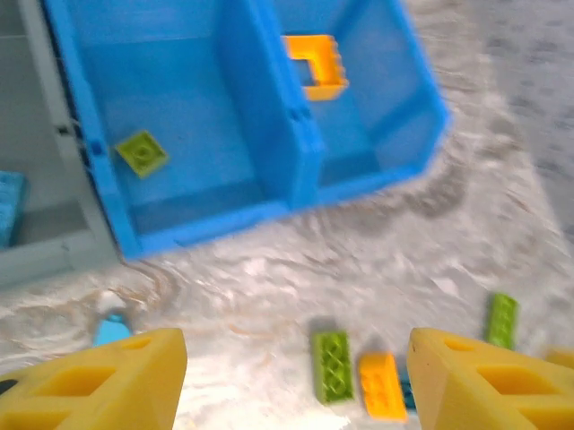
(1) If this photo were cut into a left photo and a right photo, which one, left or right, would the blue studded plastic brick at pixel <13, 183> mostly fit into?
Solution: Left.
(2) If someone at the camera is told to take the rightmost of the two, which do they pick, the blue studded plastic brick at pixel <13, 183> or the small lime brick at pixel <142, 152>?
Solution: The small lime brick.
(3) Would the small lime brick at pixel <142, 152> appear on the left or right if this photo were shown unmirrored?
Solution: Left.
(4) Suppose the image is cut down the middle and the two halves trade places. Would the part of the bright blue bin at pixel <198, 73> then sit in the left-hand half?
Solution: No.
